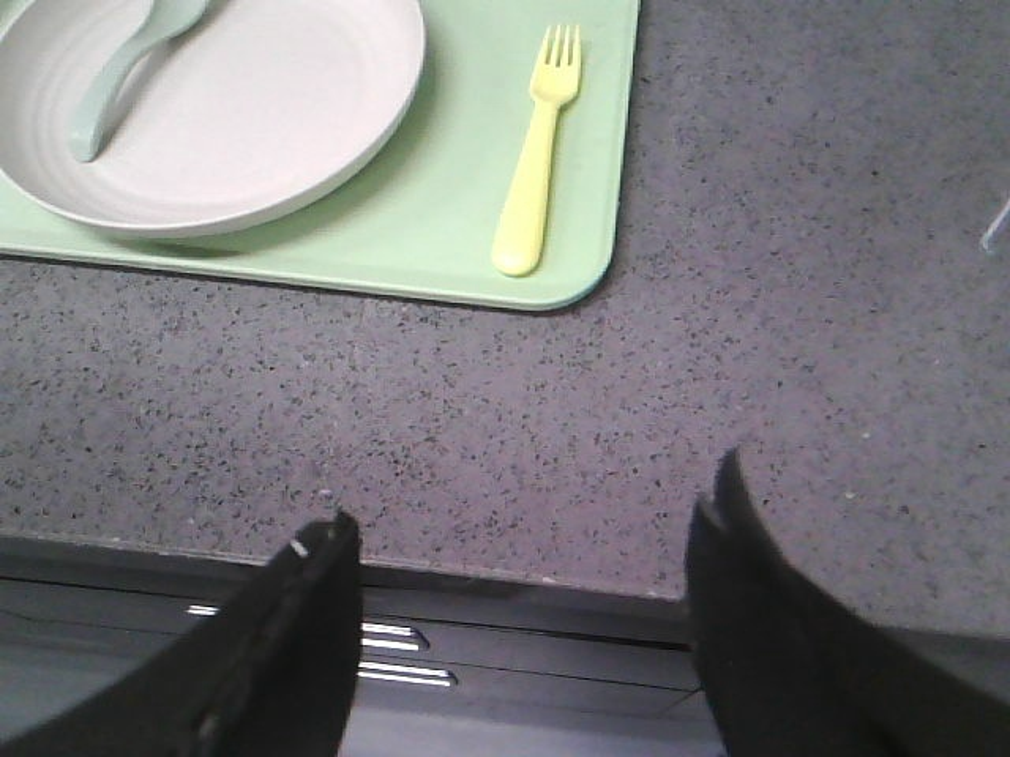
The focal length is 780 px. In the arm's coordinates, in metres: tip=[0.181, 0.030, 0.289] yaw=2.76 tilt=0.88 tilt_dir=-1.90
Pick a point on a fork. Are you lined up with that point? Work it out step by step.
Fork: at (516, 245)
Spot straight below the gripper: (553, 711)
Offset right in the image: about -0.007 m
Offset up in the image: about 0.195 m
Image right, in the arm's axes = (cos(yaw), sin(yaw)) = (cos(2.76), sin(2.76)) = (-0.928, 0.372)
Image up, in the arm's axes = (-sin(yaw), cos(yaw)) = (-0.372, -0.928)
Move = offset right * image right + offset up * image up = -0.007 * (-0.928, 0.372) + 0.195 * (-0.372, -0.928) = (-0.066, -0.184) m
Goal = tip + move = (0.181, 0.030) + (-0.066, -0.184) = (0.115, -0.154) m
Length of the move = sqrt((-0.066)^2 + (-0.184)^2) = 0.195 m
Lined up (within 0.02 m)? 0.195 >= 0.02, so no
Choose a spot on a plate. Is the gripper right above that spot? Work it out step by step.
Plate: at (258, 111)
Spot straight below the gripper: (553, 711)
Offset right in the image: about -0.142 m
Offset up in the image: about 0.290 m
Image right, in the arm's axes = (cos(yaw), sin(yaw)) = (cos(2.76), sin(2.76)) = (-0.928, 0.372)
Image up, in the arm's axes = (-sin(yaw), cos(yaw)) = (-0.372, -0.928)
Move = offset right * image right + offset up * image up = -0.142 * (-0.928, 0.372) + 0.290 * (-0.372, -0.928) = (0.024, -0.322) m
Goal = tip + move = (0.181, 0.030) + (0.024, -0.322) = (0.205, -0.292) m
Length of the move = sqrt(0.024^2 + (-0.322)^2) = 0.323 m
Lined up (within 0.02 m)? 0.323 >= 0.02, so no
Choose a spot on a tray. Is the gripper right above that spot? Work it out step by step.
Tray: at (404, 229)
Spot straight below the gripper: (553, 711)
Offset right in the image: about -0.062 m
Offset up in the image: about 0.212 m
Image right, in the arm's axes = (cos(yaw), sin(yaw)) = (cos(2.76), sin(2.76)) = (-0.928, 0.372)
Image up, in the arm's axes = (-sin(yaw), cos(yaw)) = (-0.372, -0.928)
Move = offset right * image right + offset up * image up = -0.062 * (-0.928, 0.372) + 0.212 * (-0.372, -0.928) = (-0.021, -0.220) m
Goal = tip + move = (0.181, 0.030) + (-0.021, -0.220) = (0.160, -0.190) m
Length of the move = sqrt((-0.021)^2 + (-0.220)^2) = 0.221 m
Lined up (within 0.02 m)? 0.221 >= 0.02, so no
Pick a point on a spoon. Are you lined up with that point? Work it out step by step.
Spoon: at (111, 78)
Spot straight below the gripper: (553, 711)
Offset right in the image: about -0.213 m
Offset up in the image: about 0.300 m
Image right, in the arm's axes = (cos(yaw), sin(yaw)) = (cos(2.76), sin(2.76)) = (-0.928, 0.372)
Image up, in the arm's axes = (-sin(yaw), cos(yaw)) = (-0.372, -0.928)
Move = offset right * image right + offset up * image up = -0.213 * (-0.928, 0.372) + 0.300 * (-0.372, -0.928) = (0.086, -0.358) m
Goal = tip + move = (0.181, 0.030) + (0.086, -0.358) = (0.267, -0.328) m
Length of the move = sqrt(0.086^2 + (-0.358)^2) = 0.368 m
Lined up (within 0.02 m)? 0.368 >= 0.02, so no
